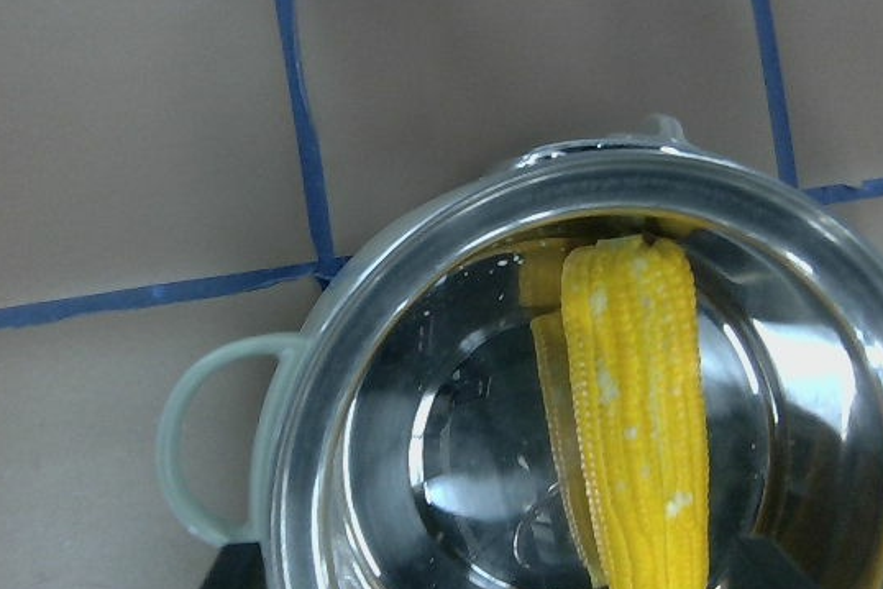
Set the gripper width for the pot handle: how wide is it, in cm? about 3.7 cm
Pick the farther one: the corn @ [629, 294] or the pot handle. the corn
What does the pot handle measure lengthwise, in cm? about 6.2 cm
